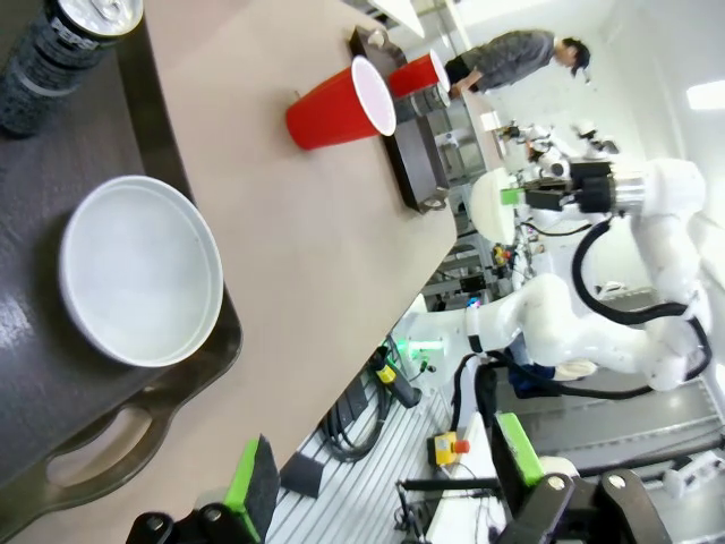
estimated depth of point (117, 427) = 0.235 metres
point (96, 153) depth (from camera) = 0.250 metres
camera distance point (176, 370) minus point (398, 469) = -0.581 metres
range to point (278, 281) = 0.430 metres
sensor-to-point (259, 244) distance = 0.414 metres
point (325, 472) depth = 0.667 metres
